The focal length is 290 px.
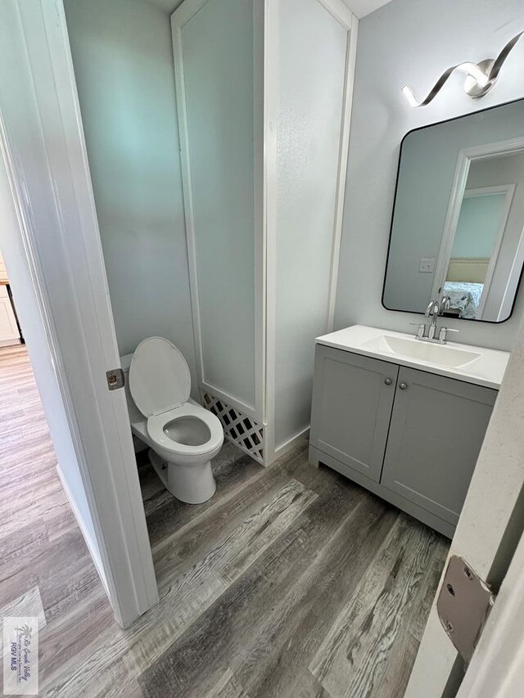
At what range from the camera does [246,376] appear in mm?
1819

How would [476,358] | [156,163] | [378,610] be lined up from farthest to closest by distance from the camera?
[156,163] → [476,358] → [378,610]

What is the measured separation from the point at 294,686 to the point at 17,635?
1.02 m

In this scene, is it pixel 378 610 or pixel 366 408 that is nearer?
pixel 378 610

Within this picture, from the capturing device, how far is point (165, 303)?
1925mm

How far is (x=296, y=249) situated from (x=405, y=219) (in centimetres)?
63

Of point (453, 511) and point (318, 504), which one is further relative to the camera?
point (318, 504)

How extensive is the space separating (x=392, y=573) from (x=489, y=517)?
131cm

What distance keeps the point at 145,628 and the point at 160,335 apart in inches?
57.4

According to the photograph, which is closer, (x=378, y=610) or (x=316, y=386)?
(x=378, y=610)

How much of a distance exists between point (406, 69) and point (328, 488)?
2.30 metres

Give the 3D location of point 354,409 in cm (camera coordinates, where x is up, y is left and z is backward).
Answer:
(-33, -50, -153)

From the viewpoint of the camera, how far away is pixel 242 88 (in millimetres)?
1347

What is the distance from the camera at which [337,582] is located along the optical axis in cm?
121

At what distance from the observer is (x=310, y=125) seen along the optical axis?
4.95 ft

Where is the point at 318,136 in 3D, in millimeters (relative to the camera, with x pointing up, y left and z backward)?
(1172, -309, -1571)

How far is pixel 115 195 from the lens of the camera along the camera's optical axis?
1578mm

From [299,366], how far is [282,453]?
2.01 ft

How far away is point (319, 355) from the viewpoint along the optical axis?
5.28 feet

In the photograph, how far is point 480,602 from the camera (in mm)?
285

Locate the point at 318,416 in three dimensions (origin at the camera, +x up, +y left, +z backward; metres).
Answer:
(-0.41, -0.34, -1.71)

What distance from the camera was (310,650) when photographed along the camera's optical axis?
3.33 feet

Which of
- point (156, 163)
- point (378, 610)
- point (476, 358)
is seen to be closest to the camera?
point (378, 610)
